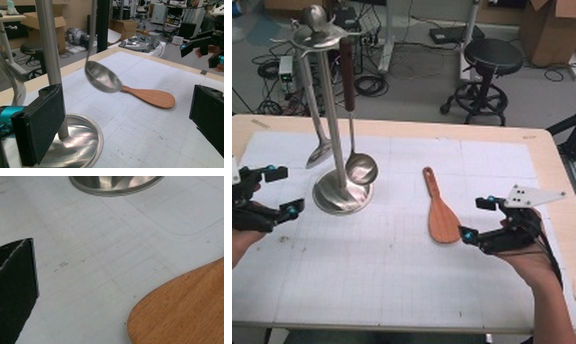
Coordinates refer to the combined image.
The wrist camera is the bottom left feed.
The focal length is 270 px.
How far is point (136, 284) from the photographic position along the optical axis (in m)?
0.251

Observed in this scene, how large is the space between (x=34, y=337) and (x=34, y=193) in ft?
0.719

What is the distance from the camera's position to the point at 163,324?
0.700 feet

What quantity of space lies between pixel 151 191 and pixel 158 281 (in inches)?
5.61

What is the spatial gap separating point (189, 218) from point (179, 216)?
0.012 meters

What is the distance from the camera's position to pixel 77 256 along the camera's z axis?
0.933 feet

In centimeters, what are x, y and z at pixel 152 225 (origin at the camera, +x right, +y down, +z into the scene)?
(4.5, -3.9, 30.1)

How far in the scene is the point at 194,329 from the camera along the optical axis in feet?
0.679

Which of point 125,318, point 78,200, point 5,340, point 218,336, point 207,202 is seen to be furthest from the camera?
point 78,200

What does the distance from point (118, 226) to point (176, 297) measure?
11.4 centimetres

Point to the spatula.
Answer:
[193, 322]

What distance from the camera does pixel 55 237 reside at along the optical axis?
0.309m

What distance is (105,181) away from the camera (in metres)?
0.363

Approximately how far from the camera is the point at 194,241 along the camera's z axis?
27.7 centimetres

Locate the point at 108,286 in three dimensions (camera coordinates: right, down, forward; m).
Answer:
(-0.003, 0.024, 0.253)

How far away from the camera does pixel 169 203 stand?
322 mm

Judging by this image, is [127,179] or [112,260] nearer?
[112,260]

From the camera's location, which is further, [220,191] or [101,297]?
[220,191]
